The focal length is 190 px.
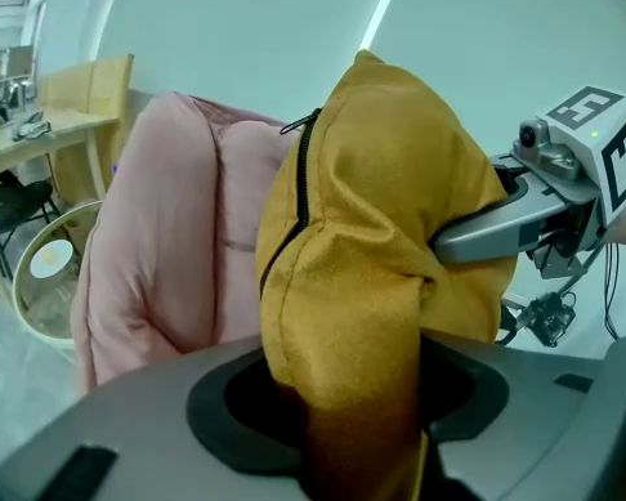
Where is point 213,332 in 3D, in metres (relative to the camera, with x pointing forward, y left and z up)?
(0.302, 0.167, -0.136)

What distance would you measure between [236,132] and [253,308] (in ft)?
0.962

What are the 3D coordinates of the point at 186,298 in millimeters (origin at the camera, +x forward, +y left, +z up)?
(252, 177, -67)

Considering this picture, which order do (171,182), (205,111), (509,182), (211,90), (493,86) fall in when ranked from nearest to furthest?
(509,182) → (171,182) → (205,111) → (493,86) → (211,90)

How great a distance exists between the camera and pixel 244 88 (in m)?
0.603

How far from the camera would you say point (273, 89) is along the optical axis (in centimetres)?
58.5

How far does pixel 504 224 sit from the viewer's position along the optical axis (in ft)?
0.239

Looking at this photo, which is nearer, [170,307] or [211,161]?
[170,307]

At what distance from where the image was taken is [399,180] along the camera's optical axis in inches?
3.76

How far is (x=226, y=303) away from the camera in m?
0.316

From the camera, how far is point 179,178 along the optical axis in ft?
0.762

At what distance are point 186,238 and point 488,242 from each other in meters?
0.314

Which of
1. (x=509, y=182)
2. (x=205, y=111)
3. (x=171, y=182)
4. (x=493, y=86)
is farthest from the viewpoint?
(x=493, y=86)

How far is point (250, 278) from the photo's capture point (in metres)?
0.329

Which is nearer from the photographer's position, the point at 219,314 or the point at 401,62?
the point at 219,314

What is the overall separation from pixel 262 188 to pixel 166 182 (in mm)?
139

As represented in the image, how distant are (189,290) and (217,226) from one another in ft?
0.366

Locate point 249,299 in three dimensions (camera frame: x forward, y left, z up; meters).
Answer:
(0.324, 0.108, -0.083)

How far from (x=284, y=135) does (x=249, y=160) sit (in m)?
0.072

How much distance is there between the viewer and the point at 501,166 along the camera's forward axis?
10.6 cm

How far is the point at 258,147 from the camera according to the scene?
0.937 ft

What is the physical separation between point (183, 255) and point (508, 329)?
53.24 inches
